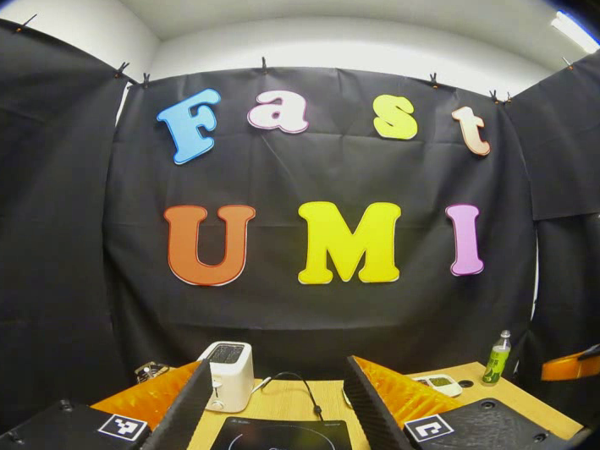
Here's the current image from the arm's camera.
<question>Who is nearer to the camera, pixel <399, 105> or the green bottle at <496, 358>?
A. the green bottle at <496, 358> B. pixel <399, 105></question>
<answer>A.</answer>
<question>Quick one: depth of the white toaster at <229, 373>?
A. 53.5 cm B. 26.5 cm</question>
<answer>A.</answer>
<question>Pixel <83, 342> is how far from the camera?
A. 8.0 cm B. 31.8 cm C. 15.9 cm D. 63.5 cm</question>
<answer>D.</answer>
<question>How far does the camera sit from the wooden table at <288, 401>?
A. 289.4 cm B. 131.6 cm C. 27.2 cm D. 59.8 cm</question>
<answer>D.</answer>
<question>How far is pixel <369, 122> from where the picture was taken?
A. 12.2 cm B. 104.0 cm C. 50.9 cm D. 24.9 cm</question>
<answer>B.</answer>
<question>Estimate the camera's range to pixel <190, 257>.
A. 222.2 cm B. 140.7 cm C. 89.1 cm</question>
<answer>C.</answer>
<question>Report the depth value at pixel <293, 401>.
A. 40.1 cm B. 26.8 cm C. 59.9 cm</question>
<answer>C.</answer>
